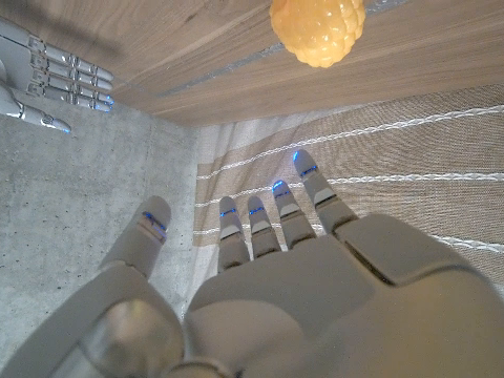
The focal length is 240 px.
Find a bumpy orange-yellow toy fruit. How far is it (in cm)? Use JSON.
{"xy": [318, 25], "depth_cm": 23.2}
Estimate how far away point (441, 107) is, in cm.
44.4
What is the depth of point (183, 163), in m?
1.016
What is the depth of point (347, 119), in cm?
57.2
